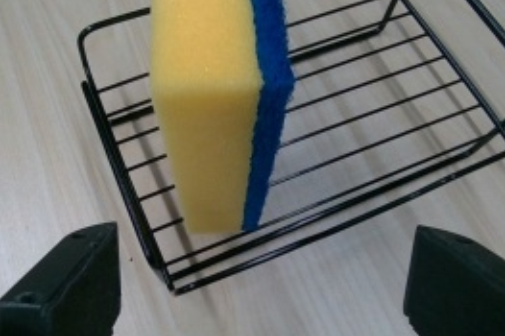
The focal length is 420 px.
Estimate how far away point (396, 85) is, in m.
0.274
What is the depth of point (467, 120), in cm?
26.5
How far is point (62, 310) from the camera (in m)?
0.069
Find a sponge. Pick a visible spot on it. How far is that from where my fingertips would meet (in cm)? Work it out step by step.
Where the fingertips would meet: at (255, 241), depth ≈ 11.2 cm
Sponge: at (221, 75), depth ≈ 9.6 cm
Forward = object depth − fingertip depth = 9.6 − 11.2 = -1.6 cm
Right of the fingertips ≈ -0.9 cm
Down from the fingertips ≈ -3.9 cm
Straight-line distance = √(forward² + right² + down²) = √((-1.6)² + (-0.9)² + (-3.9)²) = 4.3 cm
